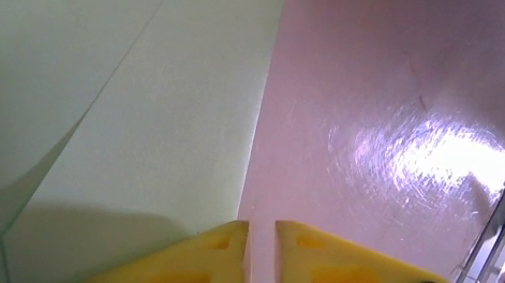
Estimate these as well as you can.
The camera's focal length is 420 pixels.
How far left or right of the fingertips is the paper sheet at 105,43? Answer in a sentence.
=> Relative to the jaws, the side-to-side position of the paper sheet at 105,43 is 27mm to the left.
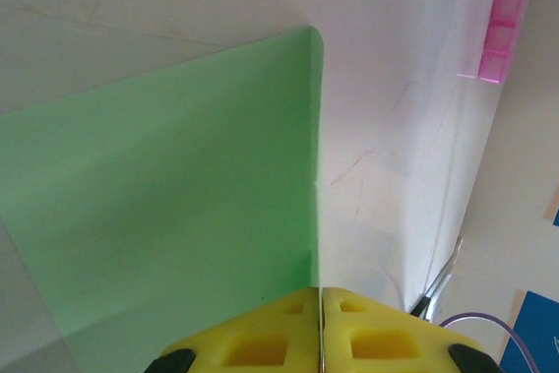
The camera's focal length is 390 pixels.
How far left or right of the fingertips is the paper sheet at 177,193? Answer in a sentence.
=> Relative to the jaws, the side-to-side position of the paper sheet at 177,193 is 38mm to the left.
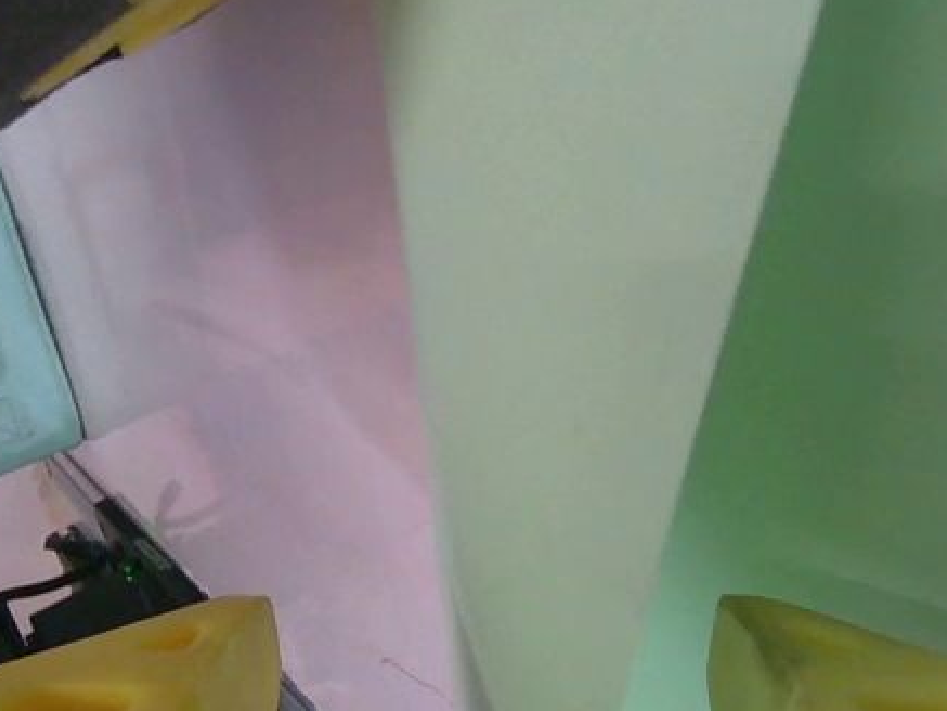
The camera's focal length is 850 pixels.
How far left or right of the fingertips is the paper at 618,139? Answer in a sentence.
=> Relative to the jaws, the side-to-side position of the paper at 618,139 is 15mm to the right.
